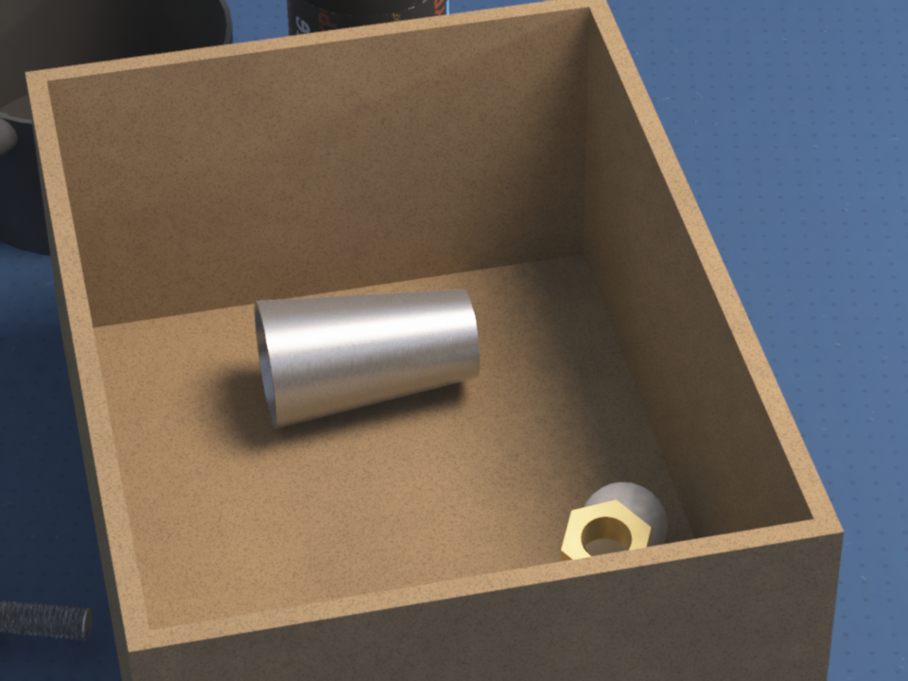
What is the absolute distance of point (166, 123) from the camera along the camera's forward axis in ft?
4.807

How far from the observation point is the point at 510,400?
1.498m

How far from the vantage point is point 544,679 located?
1212 millimetres

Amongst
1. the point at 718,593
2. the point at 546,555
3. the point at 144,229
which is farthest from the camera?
the point at 144,229

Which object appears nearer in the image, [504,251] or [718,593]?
[718,593]

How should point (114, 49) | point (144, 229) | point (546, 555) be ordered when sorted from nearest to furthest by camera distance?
1. point (546, 555)
2. point (144, 229)
3. point (114, 49)

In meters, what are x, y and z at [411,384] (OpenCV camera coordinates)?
(-0.022, 0.023, 1.466)

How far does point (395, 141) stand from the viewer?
1.505 metres

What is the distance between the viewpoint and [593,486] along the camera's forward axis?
4.755 feet

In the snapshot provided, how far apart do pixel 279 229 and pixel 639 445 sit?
0.227 metres

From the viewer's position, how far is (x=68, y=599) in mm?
1400

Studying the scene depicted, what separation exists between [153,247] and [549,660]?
1.358ft

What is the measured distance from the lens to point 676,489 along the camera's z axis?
4.739 feet

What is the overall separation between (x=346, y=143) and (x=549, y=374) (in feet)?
0.532

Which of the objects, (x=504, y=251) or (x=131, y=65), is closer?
(x=131, y=65)

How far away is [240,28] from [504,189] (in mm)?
286

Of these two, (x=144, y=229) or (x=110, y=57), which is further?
(x=110, y=57)

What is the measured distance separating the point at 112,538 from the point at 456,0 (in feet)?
2.187

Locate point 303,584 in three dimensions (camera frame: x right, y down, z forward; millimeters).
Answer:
(-74, 120, 1401)

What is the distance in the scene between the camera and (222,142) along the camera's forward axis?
1481 mm

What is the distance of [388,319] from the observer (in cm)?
145.7

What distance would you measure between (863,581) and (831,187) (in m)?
0.308

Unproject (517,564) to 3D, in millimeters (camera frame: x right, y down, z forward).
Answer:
(32, 110, 1410)
